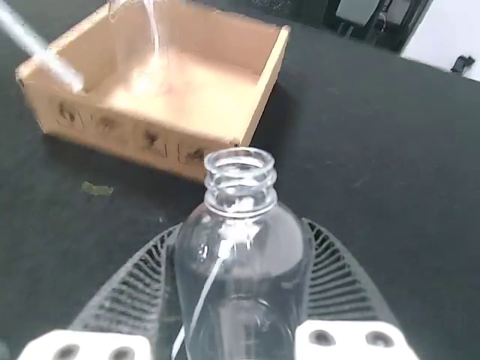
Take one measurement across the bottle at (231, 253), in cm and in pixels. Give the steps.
True span ≈ 4.2 cm
Edge pixels: (175, 253), (310, 253)
Span in the image = 310 - 175 = 135 px
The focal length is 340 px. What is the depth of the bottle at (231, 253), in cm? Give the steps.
Distance = focal length * true span / span in the image = 340 * 4.2 / 135 = 10.6 cm
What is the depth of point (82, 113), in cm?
22.3
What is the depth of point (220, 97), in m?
0.292
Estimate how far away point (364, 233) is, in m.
0.232
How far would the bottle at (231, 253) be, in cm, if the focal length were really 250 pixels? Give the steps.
Distance = focal length * true span / span in the image = 250 * 4.2 / 135 = 7.8 cm
